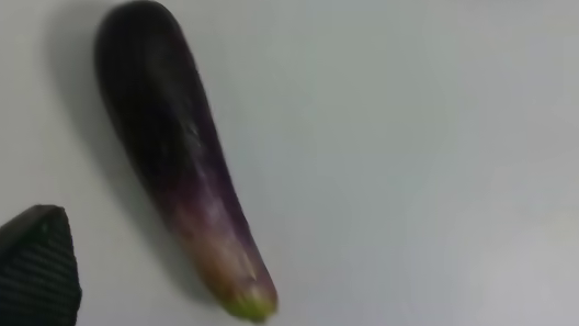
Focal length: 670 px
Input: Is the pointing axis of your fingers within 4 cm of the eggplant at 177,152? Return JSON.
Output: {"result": false}
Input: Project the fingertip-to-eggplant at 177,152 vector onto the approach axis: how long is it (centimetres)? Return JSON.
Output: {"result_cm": 15.0}
